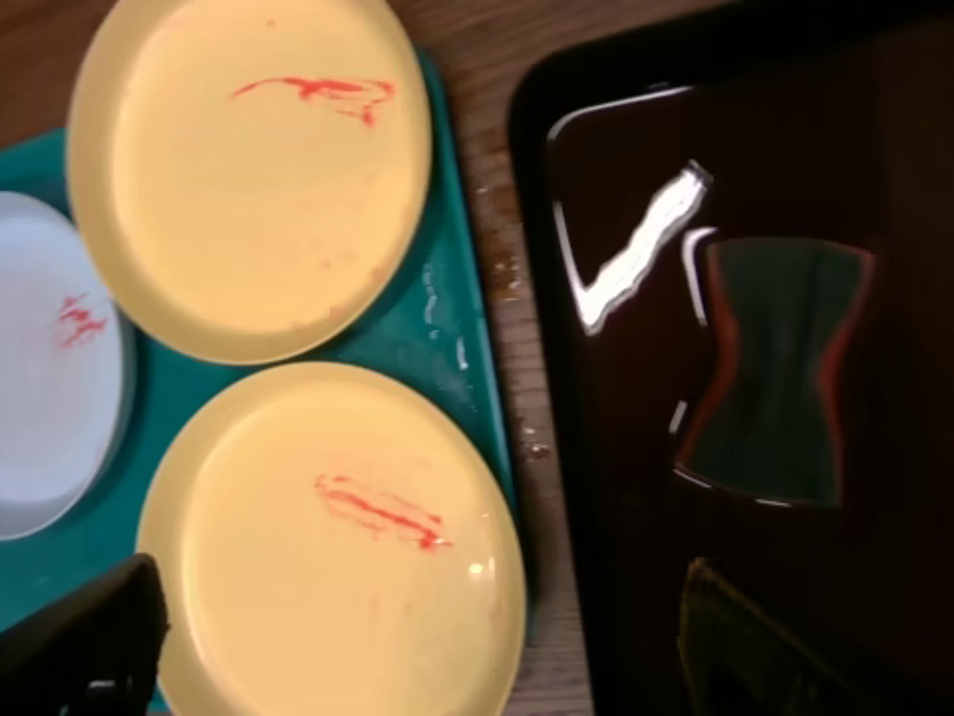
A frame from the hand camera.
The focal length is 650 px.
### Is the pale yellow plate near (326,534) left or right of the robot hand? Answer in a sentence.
The pale yellow plate near (326,534) lies to the gripper's left.

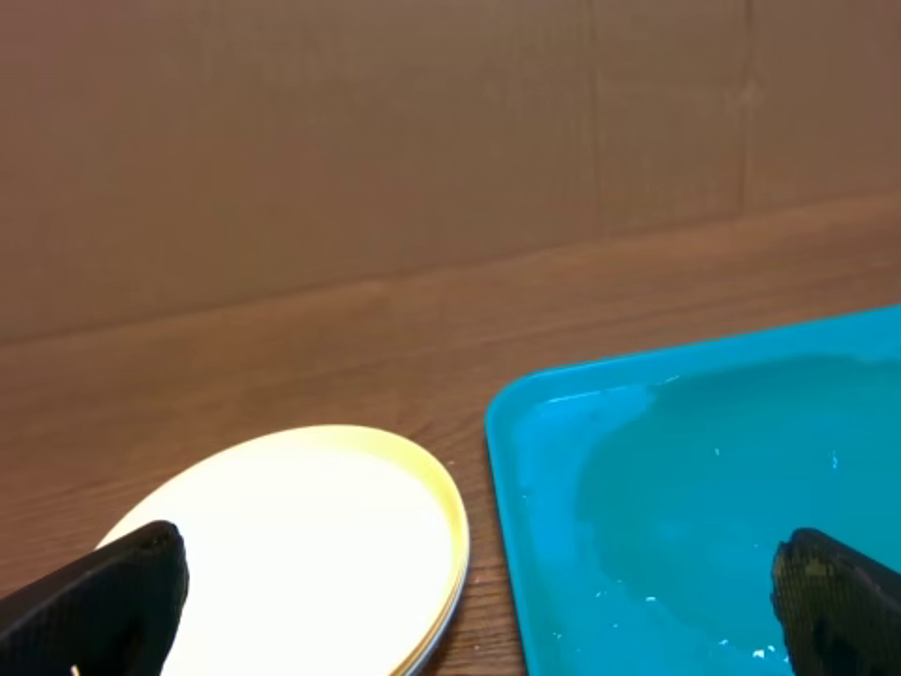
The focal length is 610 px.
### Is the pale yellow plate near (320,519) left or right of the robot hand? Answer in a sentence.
The pale yellow plate near (320,519) lies to the gripper's left.

